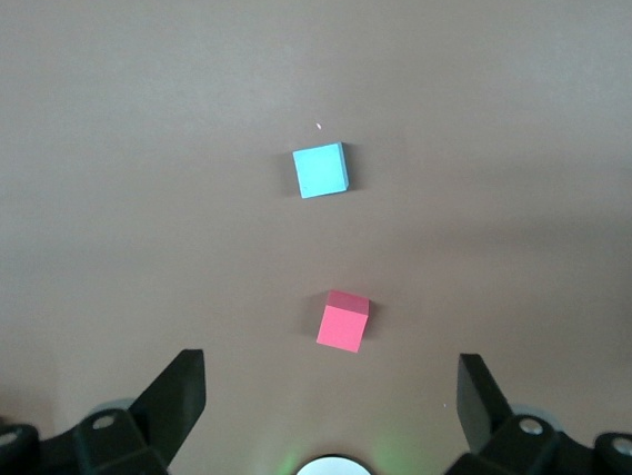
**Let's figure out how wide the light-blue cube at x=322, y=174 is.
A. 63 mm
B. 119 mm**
A

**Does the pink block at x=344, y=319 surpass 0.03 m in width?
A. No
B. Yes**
B

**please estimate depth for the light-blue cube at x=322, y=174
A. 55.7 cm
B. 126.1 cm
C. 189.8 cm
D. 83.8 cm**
A

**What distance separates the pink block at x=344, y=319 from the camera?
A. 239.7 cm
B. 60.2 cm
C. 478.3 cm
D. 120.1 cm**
B

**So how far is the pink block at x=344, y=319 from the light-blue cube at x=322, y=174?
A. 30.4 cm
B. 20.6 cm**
B

